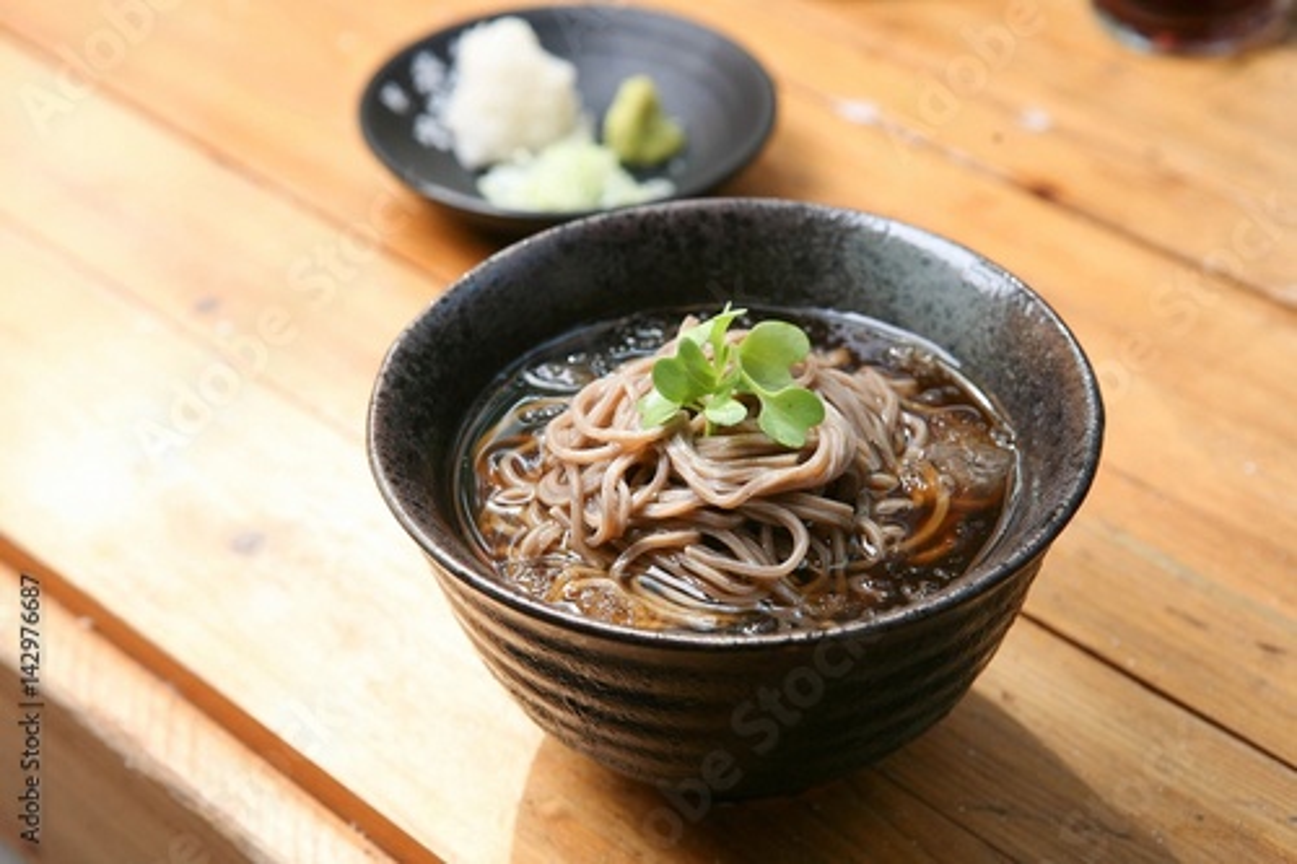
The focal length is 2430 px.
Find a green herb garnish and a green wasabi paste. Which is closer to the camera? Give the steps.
Green herb garnish: pixel (735, 377), depth ≈ 52.7 cm
Green wasabi paste: pixel (642, 125), depth ≈ 79.8 cm
Compare the depths: 52.7 < 79.8
Answer: green herb garnish
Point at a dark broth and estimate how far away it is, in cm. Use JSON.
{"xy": [826, 330], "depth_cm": 59.4}
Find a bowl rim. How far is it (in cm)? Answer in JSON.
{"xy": [693, 639], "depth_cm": 47.1}
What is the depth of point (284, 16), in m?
0.893
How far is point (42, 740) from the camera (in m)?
0.632
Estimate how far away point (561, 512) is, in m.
0.535
